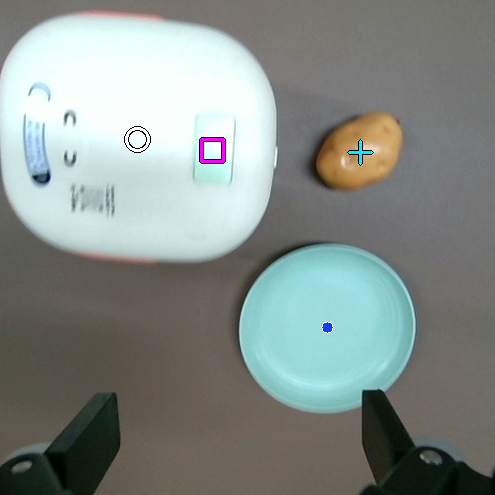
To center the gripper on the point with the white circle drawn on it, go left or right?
Left.
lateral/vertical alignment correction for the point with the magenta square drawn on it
Left by 1.1 inches and up by 3.9 inches.
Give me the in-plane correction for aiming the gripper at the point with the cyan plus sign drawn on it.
Right by 3.7 inches and up by 4.4 inches.
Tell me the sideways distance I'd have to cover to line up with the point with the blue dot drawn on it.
Right by 2.9 inches.
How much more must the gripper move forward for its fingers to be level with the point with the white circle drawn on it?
About 4.9 inches.
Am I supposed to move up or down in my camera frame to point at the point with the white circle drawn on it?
Up.
